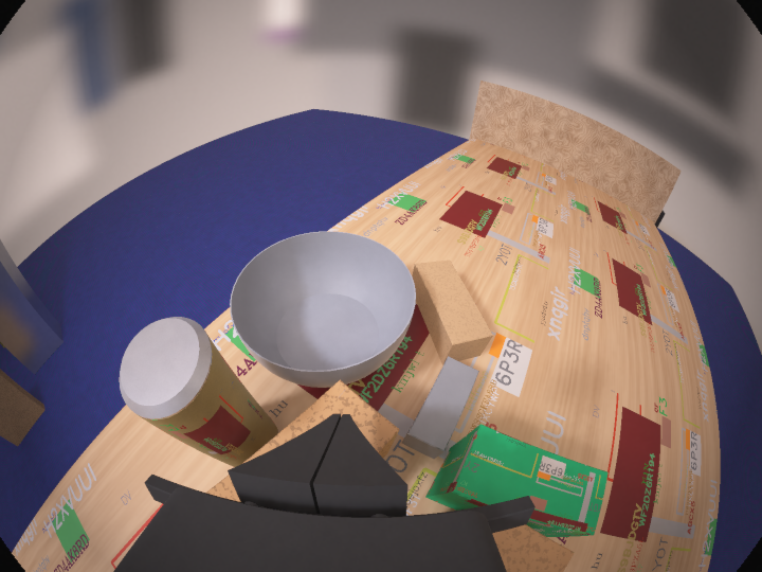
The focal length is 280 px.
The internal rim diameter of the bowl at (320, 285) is 15 cm.
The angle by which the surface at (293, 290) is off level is 52°.
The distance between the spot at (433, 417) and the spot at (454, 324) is 9 cm.
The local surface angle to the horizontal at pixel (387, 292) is 64°.
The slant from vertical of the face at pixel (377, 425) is 90°.
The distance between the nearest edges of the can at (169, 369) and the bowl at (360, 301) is 2 cm.
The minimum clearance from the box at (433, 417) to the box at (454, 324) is 1 cm.
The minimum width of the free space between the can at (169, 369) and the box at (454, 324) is 16 cm.
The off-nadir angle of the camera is 44°.
